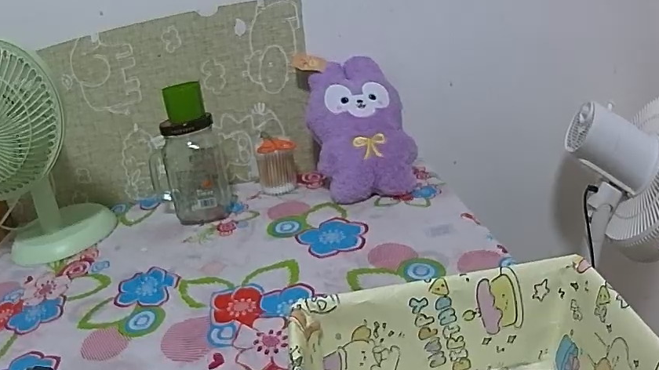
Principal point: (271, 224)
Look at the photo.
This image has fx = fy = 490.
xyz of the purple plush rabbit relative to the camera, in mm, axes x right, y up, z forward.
(113, 158, 626)
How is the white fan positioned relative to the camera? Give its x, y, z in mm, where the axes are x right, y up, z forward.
(598, 111, 559)
